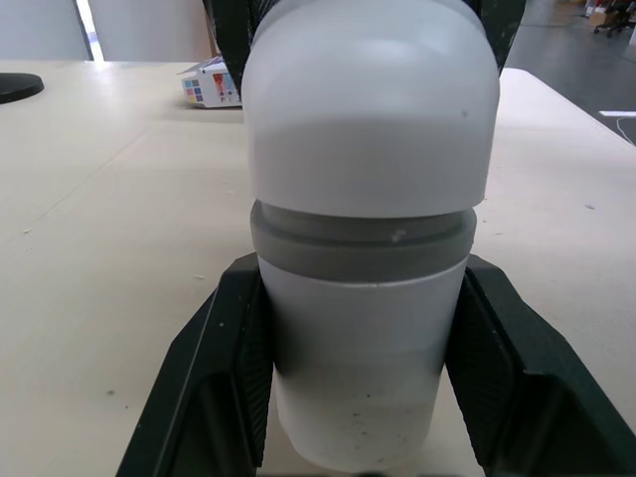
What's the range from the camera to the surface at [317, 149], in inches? 2.2
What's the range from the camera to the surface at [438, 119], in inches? 2.2
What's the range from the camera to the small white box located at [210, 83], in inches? 13.8
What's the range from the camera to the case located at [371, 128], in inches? 2.1
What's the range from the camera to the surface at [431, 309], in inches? 2.6
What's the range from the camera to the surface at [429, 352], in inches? 2.9
